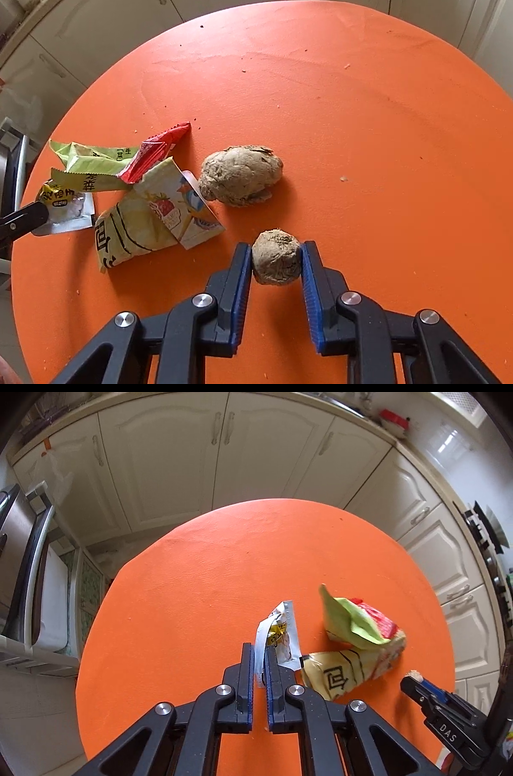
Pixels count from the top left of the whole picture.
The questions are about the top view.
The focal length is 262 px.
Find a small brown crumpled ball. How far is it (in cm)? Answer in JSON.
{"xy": [277, 260], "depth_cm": 10.6}
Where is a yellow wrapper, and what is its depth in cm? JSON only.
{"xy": [136, 239], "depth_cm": 13.6}
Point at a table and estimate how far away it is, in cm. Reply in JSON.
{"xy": [385, 137], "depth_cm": 14.5}
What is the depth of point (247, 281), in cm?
9.5
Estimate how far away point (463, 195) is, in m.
0.123
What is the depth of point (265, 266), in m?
0.107
